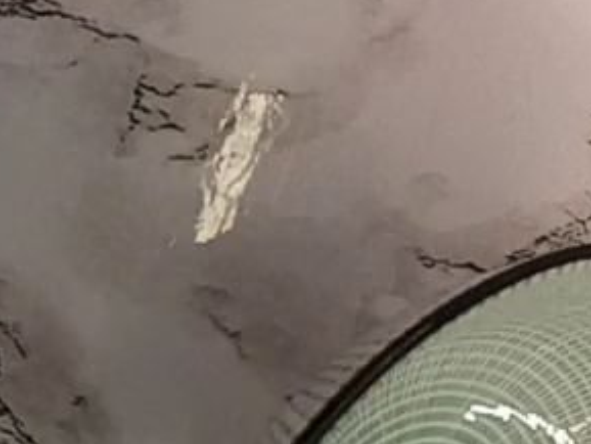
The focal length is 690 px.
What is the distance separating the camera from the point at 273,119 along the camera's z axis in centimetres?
12.3

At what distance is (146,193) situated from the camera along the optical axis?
4.57 inches

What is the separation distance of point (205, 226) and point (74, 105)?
31 mm

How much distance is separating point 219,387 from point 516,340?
5.4 cm

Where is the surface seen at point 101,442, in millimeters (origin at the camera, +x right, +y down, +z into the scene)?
(-34, 39, 115)

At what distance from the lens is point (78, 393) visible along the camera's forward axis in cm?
11.3

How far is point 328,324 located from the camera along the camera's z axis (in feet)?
0.421

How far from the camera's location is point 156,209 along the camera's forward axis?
117 millimetres

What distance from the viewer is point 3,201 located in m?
0.108

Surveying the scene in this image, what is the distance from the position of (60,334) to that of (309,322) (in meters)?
0.045

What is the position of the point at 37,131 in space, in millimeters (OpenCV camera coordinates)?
(-43, -16, 109)

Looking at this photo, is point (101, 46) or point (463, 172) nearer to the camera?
point (101, 46)

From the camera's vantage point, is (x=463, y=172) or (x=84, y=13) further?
(x=463, y=172)

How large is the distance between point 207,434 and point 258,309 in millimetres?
25

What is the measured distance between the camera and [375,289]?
0.431ft

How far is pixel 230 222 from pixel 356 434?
1.70 inches

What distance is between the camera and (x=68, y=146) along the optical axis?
0.111 m

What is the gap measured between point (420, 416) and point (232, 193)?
0.052 meters

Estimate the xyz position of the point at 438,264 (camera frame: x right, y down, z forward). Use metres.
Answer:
(0.029, 0.008, 0.136)

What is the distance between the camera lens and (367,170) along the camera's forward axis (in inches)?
5.11
